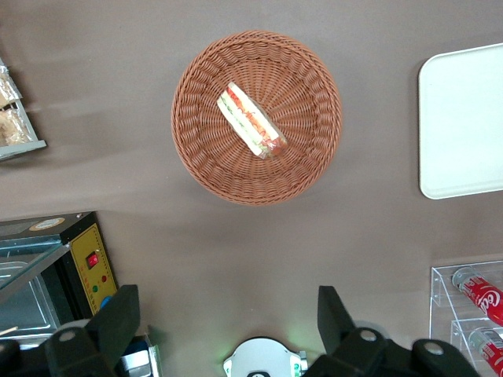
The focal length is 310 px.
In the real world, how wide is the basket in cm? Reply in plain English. It measures about 28.9 cm.
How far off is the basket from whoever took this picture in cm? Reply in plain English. About 53.7 cm from the camera.
